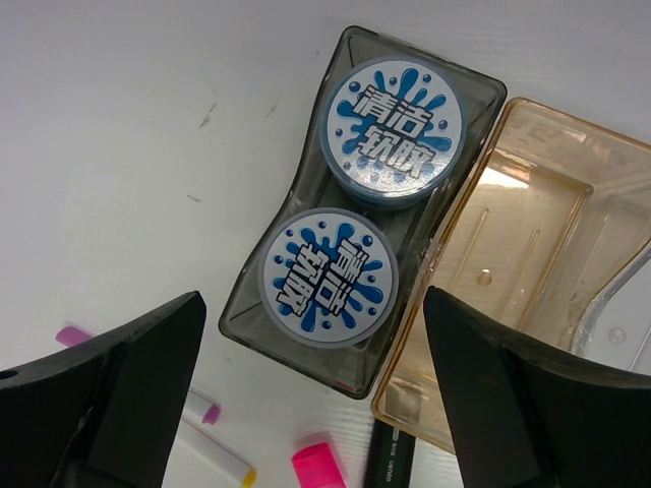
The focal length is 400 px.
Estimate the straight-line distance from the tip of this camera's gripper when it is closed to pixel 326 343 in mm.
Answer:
38

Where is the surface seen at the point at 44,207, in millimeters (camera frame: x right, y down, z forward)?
(-194, -27, 272)

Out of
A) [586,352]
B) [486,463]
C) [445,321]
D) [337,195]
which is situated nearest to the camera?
[486,463]

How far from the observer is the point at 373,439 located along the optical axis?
0.812 ft

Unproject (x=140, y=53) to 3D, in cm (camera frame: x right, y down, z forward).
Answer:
(-12.4, -12.8, 26.4)

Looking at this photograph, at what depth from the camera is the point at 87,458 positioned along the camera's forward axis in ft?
0.254

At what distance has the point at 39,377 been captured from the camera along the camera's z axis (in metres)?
0.072

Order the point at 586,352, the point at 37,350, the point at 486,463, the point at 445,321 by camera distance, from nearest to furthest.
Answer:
the point at 486,463, the point at 445,321, the point at 586,352, the point at 37,350

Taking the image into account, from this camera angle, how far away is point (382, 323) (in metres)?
0.184

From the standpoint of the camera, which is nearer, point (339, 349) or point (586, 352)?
point (339, 349)

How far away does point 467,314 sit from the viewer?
0.113m

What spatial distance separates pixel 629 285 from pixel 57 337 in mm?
363

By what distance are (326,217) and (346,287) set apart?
3.2 centimetres

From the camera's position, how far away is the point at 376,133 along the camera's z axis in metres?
0.174

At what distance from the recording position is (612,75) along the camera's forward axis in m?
0.232

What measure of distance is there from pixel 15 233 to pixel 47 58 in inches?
4.79

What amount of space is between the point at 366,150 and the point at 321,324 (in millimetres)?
79

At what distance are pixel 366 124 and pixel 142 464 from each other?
14.5cm

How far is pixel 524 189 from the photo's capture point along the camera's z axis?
9.19 inches

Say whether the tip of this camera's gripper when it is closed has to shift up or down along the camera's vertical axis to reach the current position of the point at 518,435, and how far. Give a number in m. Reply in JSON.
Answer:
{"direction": "down", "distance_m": 0.017}

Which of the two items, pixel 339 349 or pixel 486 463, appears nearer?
pixel 486 463

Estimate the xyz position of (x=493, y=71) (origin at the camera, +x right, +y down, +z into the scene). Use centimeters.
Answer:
(10.0, -10.5, 23.9)

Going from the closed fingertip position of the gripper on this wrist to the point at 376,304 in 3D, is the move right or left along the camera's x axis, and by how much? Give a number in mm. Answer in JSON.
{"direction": "right", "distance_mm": 27}

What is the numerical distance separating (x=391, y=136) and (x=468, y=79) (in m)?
0.042

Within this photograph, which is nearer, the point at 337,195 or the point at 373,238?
the point at 373,238

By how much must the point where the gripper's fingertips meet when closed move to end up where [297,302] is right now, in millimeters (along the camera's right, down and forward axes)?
(-8, 6, 31)

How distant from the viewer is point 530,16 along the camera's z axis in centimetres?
23.7
